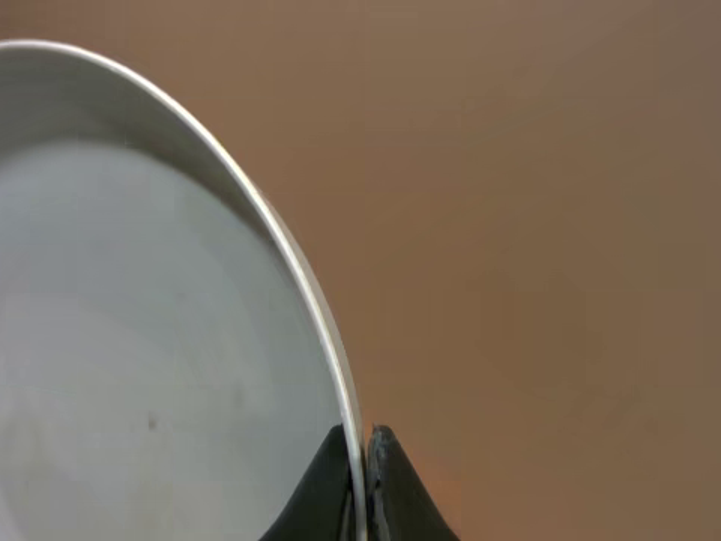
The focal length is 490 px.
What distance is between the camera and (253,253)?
107 millimetres

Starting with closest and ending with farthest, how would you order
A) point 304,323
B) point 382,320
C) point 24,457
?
point 304,323 → point 24,457 → point 382,320

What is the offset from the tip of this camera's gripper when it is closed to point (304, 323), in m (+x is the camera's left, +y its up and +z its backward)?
(0.012, 0.023, -0.010)

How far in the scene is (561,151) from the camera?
0.346m

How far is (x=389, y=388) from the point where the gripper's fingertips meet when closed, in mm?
367

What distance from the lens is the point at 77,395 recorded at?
0.127 meters

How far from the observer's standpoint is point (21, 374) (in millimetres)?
134

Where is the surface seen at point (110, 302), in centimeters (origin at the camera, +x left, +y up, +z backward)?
(6.3, -0.8, -12.1)

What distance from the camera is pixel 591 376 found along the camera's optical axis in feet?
1.268

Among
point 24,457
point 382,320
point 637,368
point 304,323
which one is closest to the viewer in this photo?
point 304,323

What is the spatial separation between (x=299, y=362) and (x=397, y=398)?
14.39 inches

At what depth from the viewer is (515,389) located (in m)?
0.411

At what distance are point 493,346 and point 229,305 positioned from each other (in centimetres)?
33.3

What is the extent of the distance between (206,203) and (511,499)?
17.27 inches

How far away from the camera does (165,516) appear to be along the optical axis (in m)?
0.120

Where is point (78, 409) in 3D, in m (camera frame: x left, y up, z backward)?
(0.074, -0.036, -0.127)

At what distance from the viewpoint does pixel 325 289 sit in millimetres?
446

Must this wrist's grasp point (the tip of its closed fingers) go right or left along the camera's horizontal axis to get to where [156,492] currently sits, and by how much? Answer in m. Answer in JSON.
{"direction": "left", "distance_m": 0.050}

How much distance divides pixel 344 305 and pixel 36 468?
32.1cm

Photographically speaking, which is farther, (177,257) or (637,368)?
(637,368)

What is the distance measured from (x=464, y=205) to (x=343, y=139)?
0.369 ft

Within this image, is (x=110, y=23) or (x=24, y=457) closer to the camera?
(x=24, y=457)

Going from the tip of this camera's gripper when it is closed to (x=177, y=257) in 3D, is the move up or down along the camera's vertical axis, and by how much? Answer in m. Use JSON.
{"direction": "up", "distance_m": 0.037}

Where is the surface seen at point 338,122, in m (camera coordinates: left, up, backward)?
(0.018, 0.120, -0.396)

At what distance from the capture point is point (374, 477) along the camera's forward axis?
73mm

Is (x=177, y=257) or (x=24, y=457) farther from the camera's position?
(x=24, y=457)

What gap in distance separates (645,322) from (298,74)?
13.02 inches
